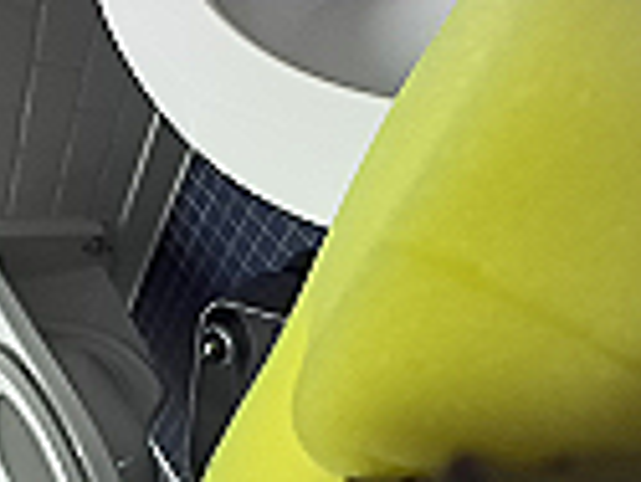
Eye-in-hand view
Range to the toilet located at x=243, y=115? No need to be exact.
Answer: approx. 29 cm
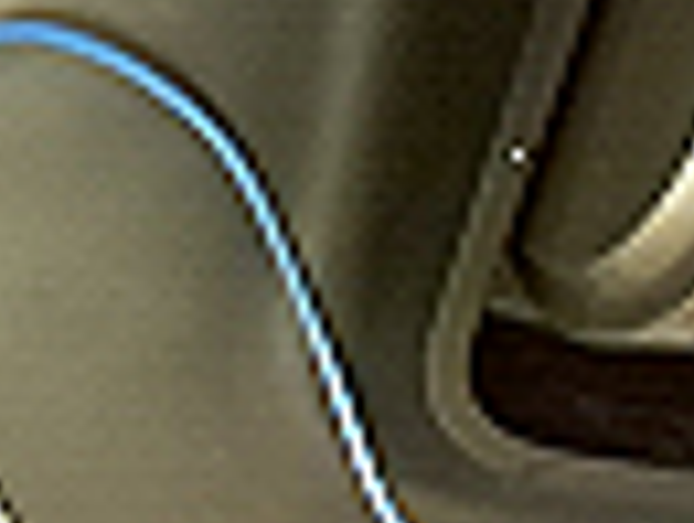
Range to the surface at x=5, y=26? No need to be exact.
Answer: approx. 19 cm
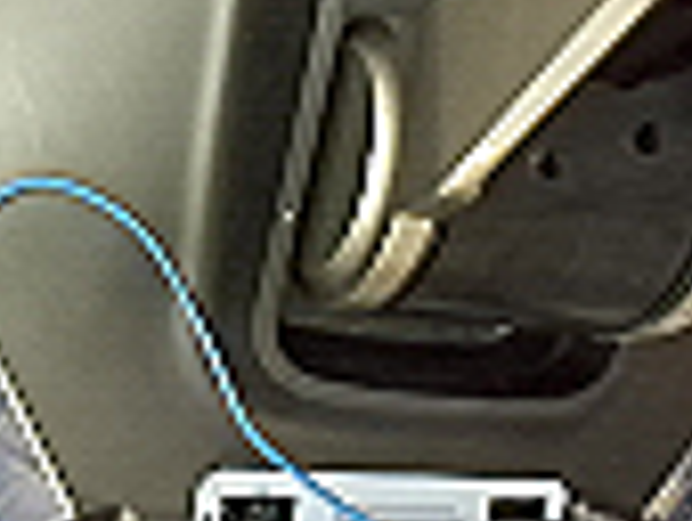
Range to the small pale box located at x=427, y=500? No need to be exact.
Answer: approx. 41 cm
